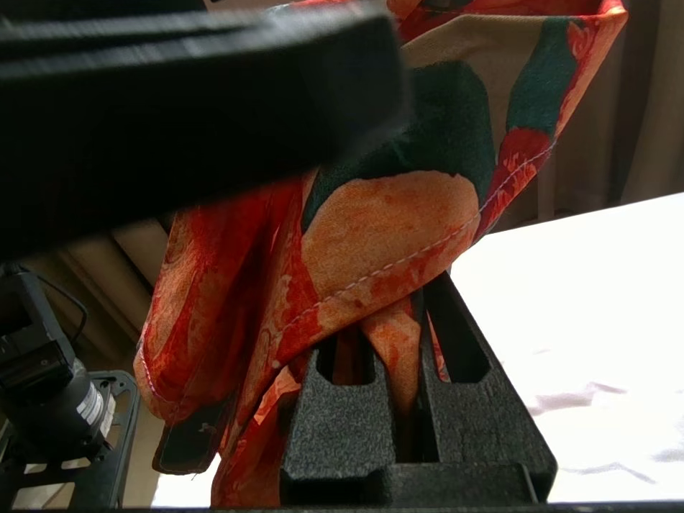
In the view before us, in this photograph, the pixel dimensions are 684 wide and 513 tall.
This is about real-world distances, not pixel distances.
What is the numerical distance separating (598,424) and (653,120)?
1052 mm

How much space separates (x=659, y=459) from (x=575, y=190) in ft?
4.01

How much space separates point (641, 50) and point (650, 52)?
0.03 meters

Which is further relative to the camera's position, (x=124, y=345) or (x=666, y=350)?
(x=124, y=345)

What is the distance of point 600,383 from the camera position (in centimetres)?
43.9

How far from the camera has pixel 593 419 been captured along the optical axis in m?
0.42

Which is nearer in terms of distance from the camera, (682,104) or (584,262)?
(584,262)

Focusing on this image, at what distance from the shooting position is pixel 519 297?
542mm

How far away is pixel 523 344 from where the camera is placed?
0.49 meters

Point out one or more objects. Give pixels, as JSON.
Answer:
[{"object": "shirt", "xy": [380, 235]}]

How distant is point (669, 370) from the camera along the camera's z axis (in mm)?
429

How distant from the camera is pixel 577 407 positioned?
1.410 feet

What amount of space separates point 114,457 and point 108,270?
2.673 feet

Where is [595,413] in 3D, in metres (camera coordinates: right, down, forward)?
(0.234, 0.144, 0.420)

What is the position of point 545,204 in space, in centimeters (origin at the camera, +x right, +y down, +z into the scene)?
(64.6, -16.5, 146.2)

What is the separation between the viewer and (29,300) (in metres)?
0.43

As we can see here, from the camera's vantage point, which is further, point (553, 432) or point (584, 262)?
point (584, 262)

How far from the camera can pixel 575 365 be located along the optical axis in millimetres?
460
